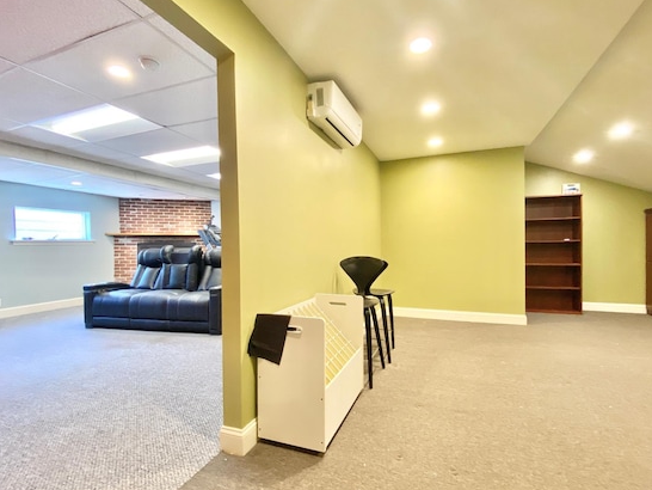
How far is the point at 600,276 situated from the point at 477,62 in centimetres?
438

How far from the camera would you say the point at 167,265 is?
198 inches

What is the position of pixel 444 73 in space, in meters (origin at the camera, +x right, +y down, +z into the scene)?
(0.89, -1.27, 2.31)

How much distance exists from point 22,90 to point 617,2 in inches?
154

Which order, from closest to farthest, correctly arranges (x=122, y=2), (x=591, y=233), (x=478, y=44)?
1. (x=122, y=2)
2. (x=478, y=44)
3. (x=591, y=233)

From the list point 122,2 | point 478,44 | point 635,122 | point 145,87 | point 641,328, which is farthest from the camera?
point 641,328

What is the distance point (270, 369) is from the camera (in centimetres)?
169

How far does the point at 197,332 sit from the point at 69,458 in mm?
2398

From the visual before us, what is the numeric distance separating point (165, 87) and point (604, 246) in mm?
6012

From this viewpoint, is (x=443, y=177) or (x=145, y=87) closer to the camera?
(x=145, y=87)

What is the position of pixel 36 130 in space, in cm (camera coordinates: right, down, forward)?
(-290, -114, 333)

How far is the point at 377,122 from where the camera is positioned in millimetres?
3265

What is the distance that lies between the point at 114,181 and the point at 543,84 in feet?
18.1

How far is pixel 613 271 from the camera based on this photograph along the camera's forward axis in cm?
452

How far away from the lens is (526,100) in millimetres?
2702

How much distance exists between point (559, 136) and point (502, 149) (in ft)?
2.05

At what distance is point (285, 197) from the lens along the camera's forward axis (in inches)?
81.7

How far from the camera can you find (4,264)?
529 cm

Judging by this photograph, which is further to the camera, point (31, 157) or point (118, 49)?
point (31, 157)

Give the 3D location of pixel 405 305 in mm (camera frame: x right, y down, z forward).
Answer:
(1205, 914, 4574)

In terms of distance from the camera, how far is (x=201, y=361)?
2.99 m

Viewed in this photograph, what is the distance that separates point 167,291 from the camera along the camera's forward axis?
4.56 meters

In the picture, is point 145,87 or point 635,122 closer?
point 145,87
